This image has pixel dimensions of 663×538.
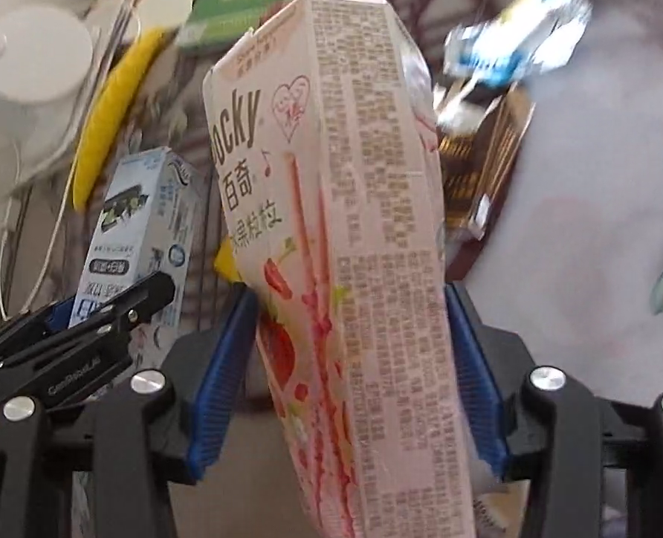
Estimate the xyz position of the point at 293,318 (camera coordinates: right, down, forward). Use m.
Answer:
(-0.009, 0.012, 0.112)

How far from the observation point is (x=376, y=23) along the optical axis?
0.321ft

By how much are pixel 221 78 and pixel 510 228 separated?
0.170m

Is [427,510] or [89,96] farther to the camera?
[89,96]

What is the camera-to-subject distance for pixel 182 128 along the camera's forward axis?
38.8cm

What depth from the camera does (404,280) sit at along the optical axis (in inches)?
3.93

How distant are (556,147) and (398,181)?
170 mm

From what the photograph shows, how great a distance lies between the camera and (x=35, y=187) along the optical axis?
0.534 meters

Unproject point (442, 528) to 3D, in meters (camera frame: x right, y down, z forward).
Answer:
(0.026, 0.066, 0.099)

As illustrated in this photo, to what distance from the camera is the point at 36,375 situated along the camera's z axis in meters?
0.144

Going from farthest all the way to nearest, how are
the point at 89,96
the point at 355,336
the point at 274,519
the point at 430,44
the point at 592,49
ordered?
1. the point at 89,96
2. the point at 430,44
3. the point at 274,519
4. the point at 592,49
5. the point at 355,336

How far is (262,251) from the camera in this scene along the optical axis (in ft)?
0.383

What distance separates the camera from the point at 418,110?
0.102 meters

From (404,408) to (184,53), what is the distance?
44.8 centimetres

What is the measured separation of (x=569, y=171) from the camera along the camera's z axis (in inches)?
8.54

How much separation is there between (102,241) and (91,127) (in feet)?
0.840

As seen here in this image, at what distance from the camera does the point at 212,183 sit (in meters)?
0.346

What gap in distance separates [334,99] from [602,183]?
0.179m

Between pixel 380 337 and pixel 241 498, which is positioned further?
pixel 241 498

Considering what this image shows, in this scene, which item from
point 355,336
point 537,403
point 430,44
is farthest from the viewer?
point 430,44

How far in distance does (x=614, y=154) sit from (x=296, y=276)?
19.4 cm

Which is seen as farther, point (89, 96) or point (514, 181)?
point (89, 96)

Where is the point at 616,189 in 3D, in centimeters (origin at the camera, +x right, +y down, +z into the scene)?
(14.7, -3.5, 20.2)
